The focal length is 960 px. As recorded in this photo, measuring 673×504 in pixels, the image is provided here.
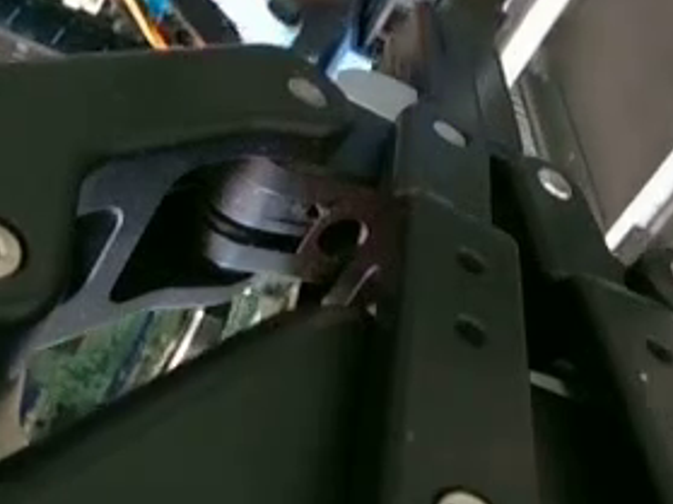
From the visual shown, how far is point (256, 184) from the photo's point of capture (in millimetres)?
109

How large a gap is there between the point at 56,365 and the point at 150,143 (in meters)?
0.382

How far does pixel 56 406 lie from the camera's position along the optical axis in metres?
0.464

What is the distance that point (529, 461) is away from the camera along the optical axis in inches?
2.94

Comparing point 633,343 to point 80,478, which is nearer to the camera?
point 80,478

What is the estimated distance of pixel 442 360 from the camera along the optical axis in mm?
80

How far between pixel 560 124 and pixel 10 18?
7.54 inches

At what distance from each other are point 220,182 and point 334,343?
0.029 m

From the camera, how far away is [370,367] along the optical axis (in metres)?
0.084

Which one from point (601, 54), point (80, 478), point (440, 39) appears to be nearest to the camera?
point (80, 478)

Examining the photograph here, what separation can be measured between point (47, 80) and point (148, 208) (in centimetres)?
1.7

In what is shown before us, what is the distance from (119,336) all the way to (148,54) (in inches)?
13.91

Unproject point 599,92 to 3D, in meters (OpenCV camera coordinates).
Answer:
(0.084, -0.051, 0.299)

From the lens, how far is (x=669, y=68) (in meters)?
0.257

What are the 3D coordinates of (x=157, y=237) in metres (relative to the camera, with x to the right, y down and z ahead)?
(-0.020, -0.002, 0.109)

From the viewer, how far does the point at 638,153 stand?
25.9 cm

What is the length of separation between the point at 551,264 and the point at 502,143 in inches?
1.06

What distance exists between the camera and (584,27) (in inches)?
13.06

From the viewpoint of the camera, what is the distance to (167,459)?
70 millimetres

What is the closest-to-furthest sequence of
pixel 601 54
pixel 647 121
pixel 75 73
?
pixel 75 73 < pixel 647 121 < pixel 601 54

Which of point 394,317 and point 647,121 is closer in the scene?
point 394,317

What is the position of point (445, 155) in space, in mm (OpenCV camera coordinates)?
(13, -12, 115)

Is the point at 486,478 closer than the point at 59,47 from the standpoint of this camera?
Yes
